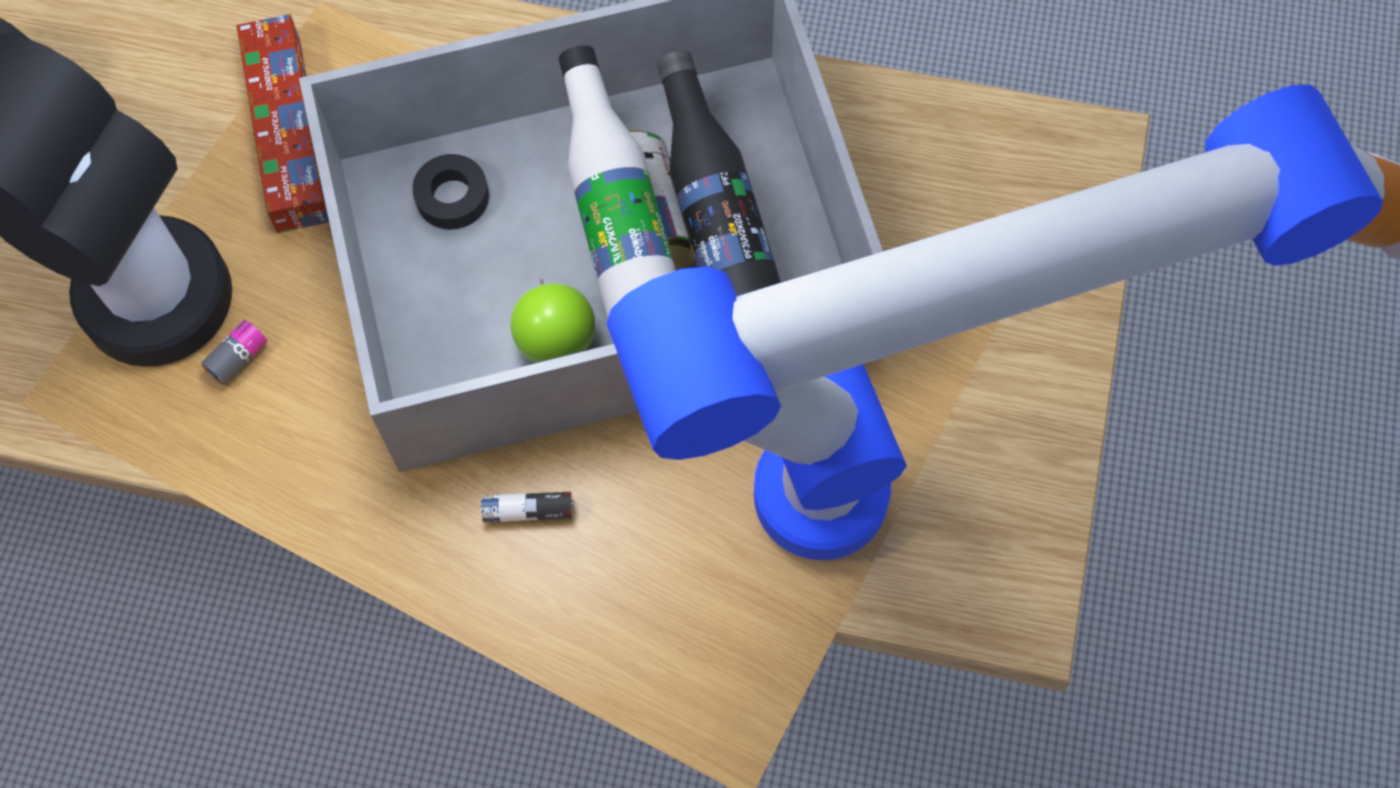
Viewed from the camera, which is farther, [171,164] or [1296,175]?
[171,164]

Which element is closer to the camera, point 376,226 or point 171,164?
point 171,164

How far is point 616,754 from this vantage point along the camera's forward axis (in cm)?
198.3

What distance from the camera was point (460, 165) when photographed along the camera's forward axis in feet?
4.750

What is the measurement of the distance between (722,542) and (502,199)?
355 millimetres

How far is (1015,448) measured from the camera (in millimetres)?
1367

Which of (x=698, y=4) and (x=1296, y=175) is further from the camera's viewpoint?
(x=698, y=4)

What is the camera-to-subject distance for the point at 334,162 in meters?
1.401

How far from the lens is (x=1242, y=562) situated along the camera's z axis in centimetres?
206.3

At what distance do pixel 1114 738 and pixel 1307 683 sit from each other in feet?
0.784

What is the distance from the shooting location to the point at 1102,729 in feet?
6.521

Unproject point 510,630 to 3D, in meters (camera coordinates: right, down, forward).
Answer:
(-0.145, 0.181, 1.314)

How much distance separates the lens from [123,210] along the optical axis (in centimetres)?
123.6

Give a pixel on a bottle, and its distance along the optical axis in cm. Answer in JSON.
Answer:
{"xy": [713, 184], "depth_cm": 134.3}

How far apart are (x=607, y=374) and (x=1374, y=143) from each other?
1415mm

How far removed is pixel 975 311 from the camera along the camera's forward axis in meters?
1.045

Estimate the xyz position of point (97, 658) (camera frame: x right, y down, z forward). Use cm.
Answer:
(-71.3, 31.3, 203.4)

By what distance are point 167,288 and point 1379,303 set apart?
153.4cm
